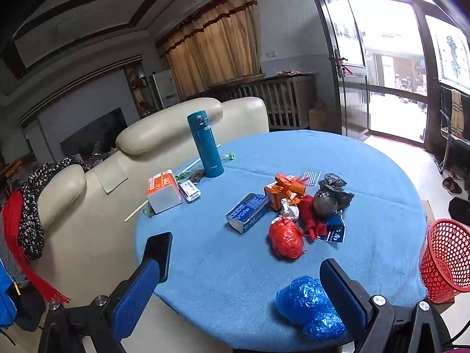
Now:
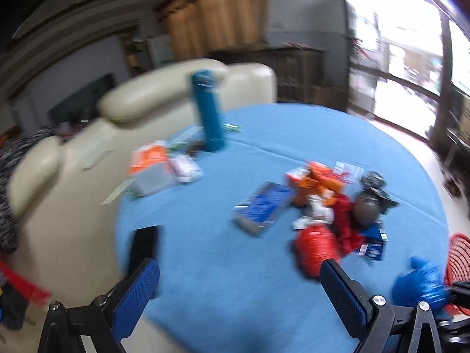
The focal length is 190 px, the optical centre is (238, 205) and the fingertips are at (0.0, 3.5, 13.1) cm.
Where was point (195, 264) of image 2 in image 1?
[194, 257]
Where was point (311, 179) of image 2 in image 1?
[278, 186]
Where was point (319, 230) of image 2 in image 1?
[284, 222]
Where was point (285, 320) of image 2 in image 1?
[263, 292]
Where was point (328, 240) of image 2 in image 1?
[292, 229]
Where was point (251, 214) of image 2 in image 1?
[235, 216]
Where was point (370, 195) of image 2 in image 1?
[324, 191]
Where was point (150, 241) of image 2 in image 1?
[160, 244]
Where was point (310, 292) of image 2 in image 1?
[282, 270]
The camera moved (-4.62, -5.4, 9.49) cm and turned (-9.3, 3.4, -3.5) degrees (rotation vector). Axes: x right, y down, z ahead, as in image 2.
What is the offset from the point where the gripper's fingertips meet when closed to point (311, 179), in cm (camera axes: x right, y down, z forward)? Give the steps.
Same point in image 1: (278, 186)
Lens distortion: small
With the camera's turn undone = (278, 186) rotated by (9.3, -3.4, 3.5) degrees = (269, 157)
Parallax in x = 269 - 311 = -42 px
Pixels from centre = 269 - 238 = 31 px
Depth = (focal length * move right - pixels from centre * move ahead) / parallax = (190 * (-4.62) - 31 * 9.49) / (-42) = (-877.8 - 294.19) / (-42) = -1171.99 / (-42) = 27.9 cm
Right of the camera ≈ 11.4 cm
Down from the camera ≈ -4.1 cm
Offset = (right, down, depth) - fingertips = (11.4, -4.1, 27.9) - (0.0, 3.5, 13.1) = (11.4, -7.6, 14.8) cm
Between the fingers? no
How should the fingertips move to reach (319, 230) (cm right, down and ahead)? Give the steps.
Same point in image 1: (284, 222)
Lens distortion: too large to triangulate
Estimated depth ≈ 24.1 cm
Right of the camera ≈ 11.1 cm
Down from the camera ≈ 3.3 cm
Offset = (right, down, depth) - fingertips = (11.1, 3.3, 24.1) - (0.0, 3.5, 13.1) = (11.1, -0.2, 11.0) cm
Between the fingers? no
